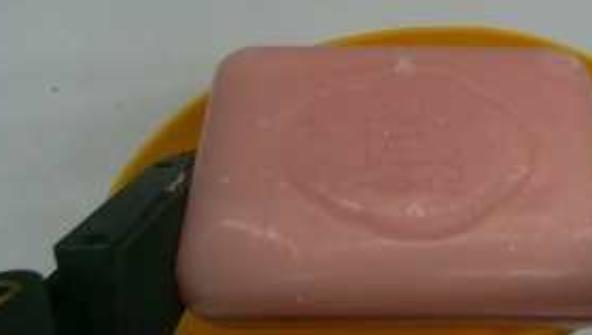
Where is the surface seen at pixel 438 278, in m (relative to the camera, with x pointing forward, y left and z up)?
(0.067, -0.021, -0.017)

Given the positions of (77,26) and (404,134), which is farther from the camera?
(77,26)

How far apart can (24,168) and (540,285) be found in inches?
6.25

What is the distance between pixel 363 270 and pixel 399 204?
1.2cm

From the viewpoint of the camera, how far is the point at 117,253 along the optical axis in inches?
2.60

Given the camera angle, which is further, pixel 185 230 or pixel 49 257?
pixel 49 257

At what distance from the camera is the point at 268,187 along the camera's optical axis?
76 millimetres

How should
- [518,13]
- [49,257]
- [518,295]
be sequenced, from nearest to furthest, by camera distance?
1. [518,295]
2. [49,257]
3. [518,13]

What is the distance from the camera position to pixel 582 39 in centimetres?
16.7

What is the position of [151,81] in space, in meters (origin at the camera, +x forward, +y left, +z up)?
(0.170, 0.051, 0.031)

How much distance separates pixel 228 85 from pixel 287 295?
0.04m

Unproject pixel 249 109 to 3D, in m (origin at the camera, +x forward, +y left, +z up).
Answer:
(0.083, 0.008, 0.010)

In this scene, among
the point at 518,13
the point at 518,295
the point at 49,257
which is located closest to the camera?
the point at 518,295

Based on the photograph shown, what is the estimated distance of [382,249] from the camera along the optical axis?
0.07m

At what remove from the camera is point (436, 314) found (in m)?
0.07

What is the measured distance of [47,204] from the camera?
6.21 inches

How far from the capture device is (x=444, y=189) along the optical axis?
7.1cm

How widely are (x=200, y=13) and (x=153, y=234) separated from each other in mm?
127

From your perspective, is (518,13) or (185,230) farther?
(518,13)

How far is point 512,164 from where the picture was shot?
0.07 metres

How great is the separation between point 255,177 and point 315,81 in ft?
0.07

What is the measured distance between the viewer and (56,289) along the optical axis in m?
0.07
